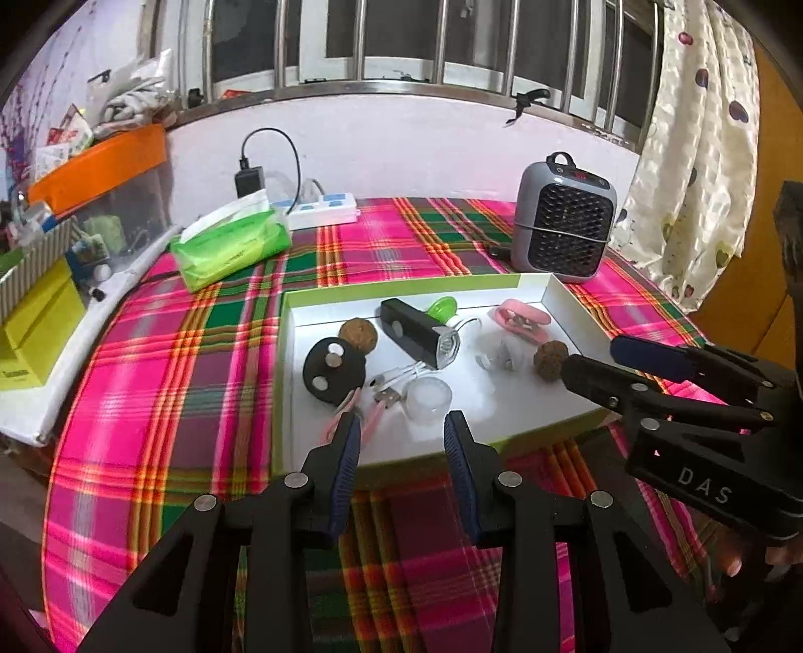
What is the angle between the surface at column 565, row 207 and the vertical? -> About 4 deg
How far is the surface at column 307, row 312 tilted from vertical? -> About 3 deg
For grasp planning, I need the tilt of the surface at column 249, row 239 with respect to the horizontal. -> About 27 deg
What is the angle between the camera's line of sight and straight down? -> About 49 deg
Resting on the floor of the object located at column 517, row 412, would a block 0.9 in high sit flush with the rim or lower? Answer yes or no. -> Yes
